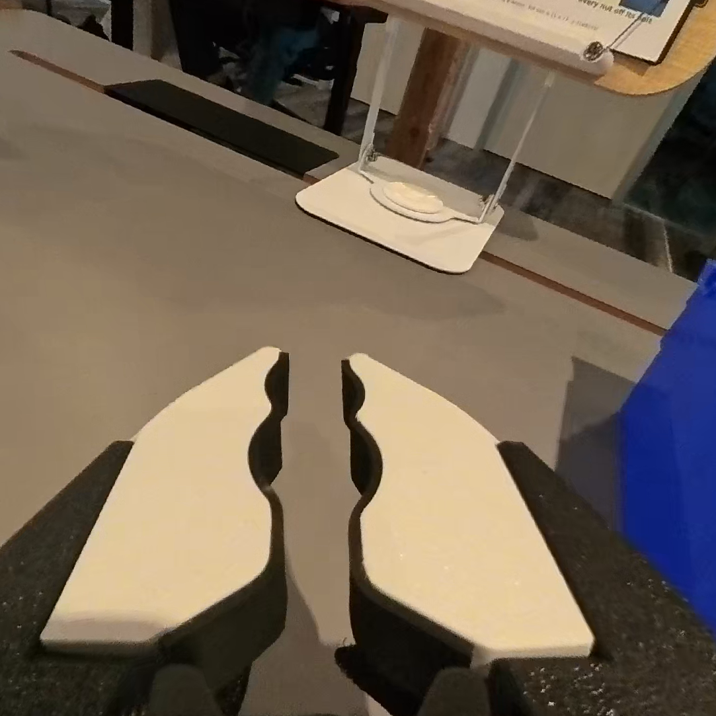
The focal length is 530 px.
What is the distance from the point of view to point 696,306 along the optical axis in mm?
303

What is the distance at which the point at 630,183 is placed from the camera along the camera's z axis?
11.705 ft

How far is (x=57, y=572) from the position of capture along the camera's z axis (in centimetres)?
6.5

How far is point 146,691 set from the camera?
2.24 inches

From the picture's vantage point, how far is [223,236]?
401mm

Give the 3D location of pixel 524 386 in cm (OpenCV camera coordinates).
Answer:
(10.4, 2.1, 35.5)

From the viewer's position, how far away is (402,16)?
0.473 metres

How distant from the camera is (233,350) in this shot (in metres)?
0.299

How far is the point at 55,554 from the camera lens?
0.223ft

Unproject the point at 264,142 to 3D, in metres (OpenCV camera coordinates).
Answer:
(-0.107, -0.229, 0.588)

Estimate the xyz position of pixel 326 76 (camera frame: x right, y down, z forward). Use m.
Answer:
(-0.175, -1.277, 2.548)

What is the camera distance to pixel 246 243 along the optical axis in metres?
0.400
